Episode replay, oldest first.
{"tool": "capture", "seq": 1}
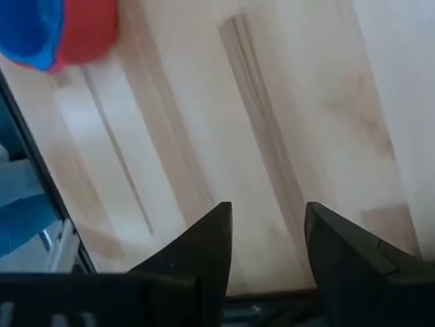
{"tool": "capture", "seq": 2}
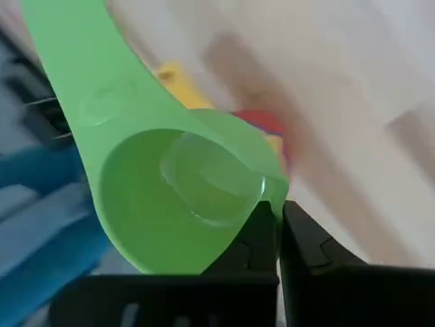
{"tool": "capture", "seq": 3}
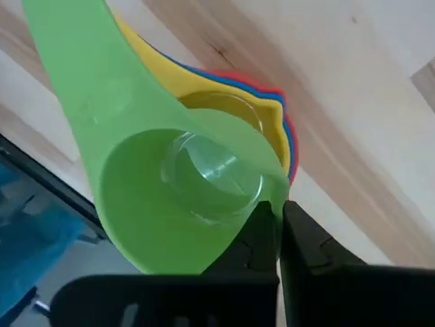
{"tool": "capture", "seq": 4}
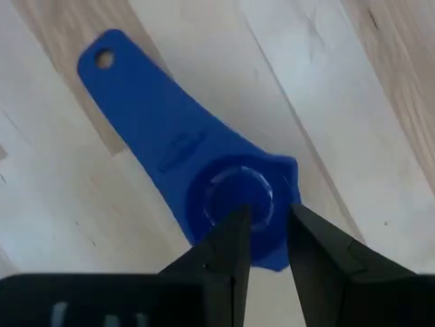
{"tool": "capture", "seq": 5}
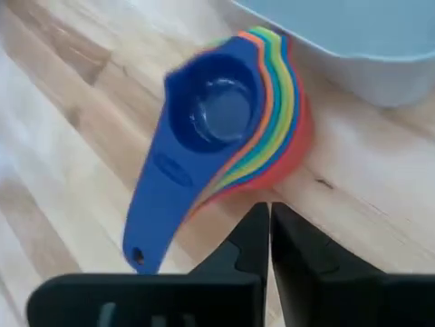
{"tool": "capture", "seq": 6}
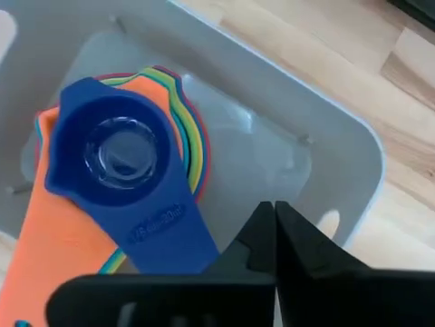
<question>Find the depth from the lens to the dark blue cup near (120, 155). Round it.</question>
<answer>15cm</answer>
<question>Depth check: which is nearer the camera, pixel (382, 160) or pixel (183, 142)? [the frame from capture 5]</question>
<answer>Pixel (183, 142)</answer>
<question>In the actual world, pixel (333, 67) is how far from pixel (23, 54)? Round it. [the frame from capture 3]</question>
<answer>19cm</answer>
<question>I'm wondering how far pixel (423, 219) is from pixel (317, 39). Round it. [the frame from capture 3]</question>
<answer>16cm</answer>
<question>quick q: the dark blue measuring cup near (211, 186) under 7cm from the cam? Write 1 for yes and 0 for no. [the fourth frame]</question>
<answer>0</answer>
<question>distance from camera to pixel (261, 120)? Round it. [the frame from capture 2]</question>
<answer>27cm</answer>
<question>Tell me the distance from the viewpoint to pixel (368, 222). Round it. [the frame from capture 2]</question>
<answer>28cm</answer>
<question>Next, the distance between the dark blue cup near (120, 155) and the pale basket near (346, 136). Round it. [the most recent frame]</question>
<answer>11cm</answer>
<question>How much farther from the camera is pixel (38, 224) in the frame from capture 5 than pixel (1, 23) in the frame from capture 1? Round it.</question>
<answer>9cm</answer>
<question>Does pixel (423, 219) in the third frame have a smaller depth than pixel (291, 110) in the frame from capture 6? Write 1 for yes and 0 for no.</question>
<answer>0</answer>
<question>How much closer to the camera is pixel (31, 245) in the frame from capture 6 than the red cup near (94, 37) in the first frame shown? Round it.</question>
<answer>9cm</answer>
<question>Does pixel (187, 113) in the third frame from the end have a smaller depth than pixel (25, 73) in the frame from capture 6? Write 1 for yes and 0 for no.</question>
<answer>1</answer>
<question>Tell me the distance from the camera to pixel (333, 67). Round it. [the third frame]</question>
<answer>18cm</answer>
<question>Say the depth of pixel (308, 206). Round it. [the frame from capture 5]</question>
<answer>18cm</answer>
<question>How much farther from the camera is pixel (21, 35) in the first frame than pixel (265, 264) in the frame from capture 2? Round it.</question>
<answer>16cm</answer>
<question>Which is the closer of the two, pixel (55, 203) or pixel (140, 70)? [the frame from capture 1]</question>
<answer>Pixel (140, 70)</answer>
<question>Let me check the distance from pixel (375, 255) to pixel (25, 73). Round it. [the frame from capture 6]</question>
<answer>25cm</answer>
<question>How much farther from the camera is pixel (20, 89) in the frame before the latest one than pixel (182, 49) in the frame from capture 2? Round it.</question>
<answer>9cm</answer>
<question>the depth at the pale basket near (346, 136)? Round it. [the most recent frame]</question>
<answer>15cm</answer>
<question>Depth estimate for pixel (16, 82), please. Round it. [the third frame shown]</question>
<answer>21cm</answer>
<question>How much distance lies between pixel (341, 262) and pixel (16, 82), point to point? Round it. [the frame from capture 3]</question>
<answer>23cm</answer>
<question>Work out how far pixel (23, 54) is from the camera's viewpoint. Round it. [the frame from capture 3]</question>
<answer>20cm</answer>
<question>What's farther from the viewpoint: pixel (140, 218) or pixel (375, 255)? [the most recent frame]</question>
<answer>Pixel (375, 255)</answer>
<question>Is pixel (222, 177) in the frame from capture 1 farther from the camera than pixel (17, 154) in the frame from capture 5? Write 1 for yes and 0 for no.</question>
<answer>0</answer>
